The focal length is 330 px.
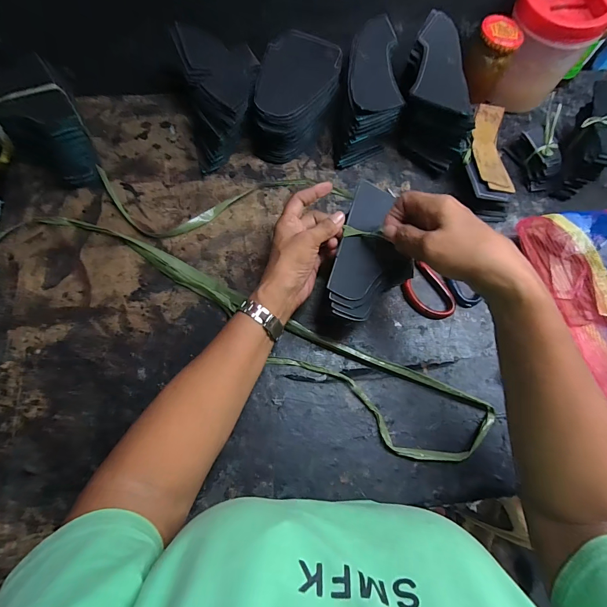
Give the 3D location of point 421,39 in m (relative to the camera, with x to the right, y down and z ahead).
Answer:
(0.164, -0.369, 0.466)

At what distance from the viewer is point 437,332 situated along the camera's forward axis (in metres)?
0.419

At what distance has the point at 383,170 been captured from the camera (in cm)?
50.0

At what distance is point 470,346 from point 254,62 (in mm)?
469

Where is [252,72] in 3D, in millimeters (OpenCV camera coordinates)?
(-69, -311, 449)

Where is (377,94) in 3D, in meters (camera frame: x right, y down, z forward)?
(0.093, -0.261, 0.416)

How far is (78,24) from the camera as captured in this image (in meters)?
0.505

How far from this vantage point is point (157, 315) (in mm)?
407

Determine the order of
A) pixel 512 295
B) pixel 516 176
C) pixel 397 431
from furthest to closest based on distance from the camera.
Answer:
1. pixel 516 176
2. pixel 397 431
3. pixel 512 295

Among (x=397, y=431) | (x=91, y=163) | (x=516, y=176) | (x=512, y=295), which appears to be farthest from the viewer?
(x=516, y=176)

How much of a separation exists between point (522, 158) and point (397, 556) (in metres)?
0.545

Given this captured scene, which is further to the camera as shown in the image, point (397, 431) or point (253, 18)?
point (253, 18)

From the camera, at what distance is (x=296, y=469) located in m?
0.354

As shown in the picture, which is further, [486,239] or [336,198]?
[336,198]

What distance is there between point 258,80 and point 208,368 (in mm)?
386

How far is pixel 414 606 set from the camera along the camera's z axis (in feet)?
0.587

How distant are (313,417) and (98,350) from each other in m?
0.261

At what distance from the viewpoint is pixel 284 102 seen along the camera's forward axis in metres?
0.444

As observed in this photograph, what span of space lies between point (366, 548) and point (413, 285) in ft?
1.005

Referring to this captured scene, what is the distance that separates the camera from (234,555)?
0.188 meters

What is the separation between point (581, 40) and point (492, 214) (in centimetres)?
24.3

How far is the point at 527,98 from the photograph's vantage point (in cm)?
51.7

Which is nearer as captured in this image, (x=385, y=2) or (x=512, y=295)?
(x=512, y=295)
